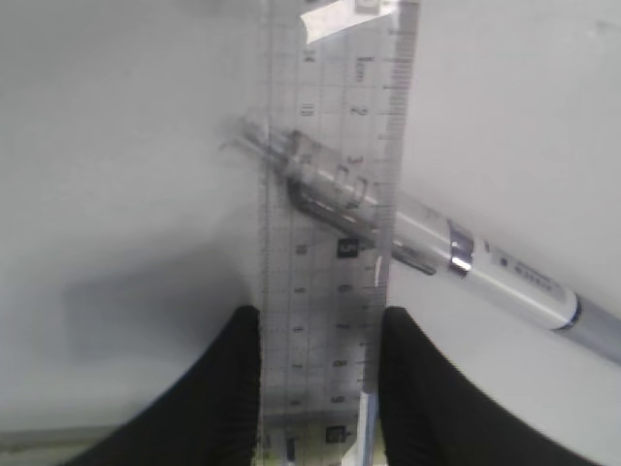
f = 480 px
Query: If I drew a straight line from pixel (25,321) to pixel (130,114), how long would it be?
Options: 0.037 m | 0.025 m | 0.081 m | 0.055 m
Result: 0.055 m
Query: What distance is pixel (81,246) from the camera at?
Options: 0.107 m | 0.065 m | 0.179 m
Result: 0.107 m
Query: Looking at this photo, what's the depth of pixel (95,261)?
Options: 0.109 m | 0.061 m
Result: 0.109 m
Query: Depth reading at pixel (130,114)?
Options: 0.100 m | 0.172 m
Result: 0.100 m
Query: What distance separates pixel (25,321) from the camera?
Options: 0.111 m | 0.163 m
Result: 0.111 m
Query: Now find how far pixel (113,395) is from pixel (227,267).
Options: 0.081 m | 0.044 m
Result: 0.044 m
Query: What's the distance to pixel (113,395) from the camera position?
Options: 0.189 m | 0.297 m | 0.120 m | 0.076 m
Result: 0.120 m
